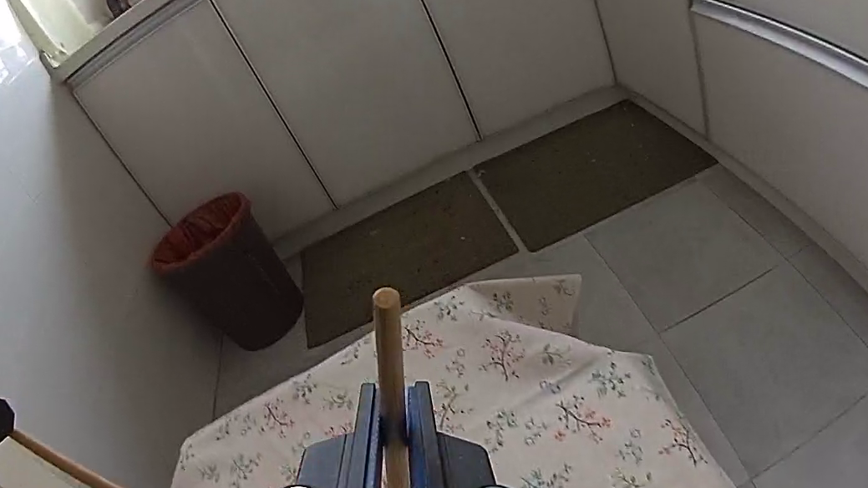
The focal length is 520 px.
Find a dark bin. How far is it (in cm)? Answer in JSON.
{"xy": [216, 252], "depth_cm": 99.4}
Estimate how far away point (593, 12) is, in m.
1.079
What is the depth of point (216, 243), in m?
0.983
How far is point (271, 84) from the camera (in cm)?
108.3
